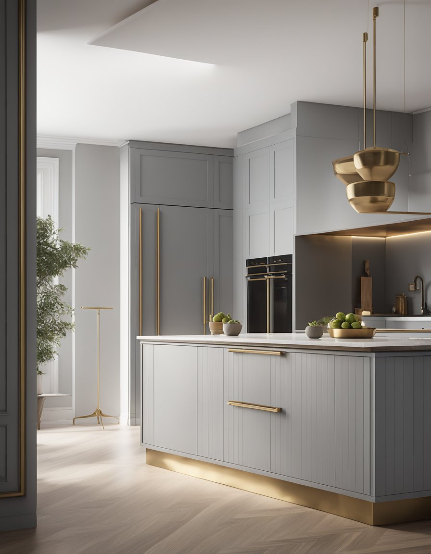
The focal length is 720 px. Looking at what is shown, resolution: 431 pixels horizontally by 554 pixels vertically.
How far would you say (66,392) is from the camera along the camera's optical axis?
7508 mm

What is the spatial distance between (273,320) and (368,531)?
11.6ft

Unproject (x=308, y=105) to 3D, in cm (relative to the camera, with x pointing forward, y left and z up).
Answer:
(623, -80, 148)

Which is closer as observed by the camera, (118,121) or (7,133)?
(7,133)

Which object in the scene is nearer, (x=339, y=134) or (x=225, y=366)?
(x=225, y=366)

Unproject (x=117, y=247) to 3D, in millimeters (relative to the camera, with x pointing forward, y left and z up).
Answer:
(7691, 1051, 311)

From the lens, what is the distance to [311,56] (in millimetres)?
4980

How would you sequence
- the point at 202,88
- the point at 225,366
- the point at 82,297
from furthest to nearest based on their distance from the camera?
the point at 82,297
the point at 202,88
the point at 225,366

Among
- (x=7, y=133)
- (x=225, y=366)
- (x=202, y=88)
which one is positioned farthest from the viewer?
(x=202, y=88)

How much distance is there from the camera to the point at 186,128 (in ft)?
23.3

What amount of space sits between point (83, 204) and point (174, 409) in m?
3.39

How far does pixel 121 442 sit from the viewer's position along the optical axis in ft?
20.1

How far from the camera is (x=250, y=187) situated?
7438mm

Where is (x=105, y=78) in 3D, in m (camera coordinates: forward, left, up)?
(5.58, 0.86, 1.54)

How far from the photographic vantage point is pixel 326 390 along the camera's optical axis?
12.2 ft

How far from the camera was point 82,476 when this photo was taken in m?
4.67

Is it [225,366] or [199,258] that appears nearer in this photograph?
[225,366]

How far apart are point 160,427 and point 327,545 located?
1.97m

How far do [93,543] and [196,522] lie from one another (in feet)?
1.88

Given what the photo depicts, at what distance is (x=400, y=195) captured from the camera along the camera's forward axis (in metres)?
6.56

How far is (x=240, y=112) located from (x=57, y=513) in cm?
405

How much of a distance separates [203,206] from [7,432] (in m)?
4.63

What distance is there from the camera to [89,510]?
3746mm
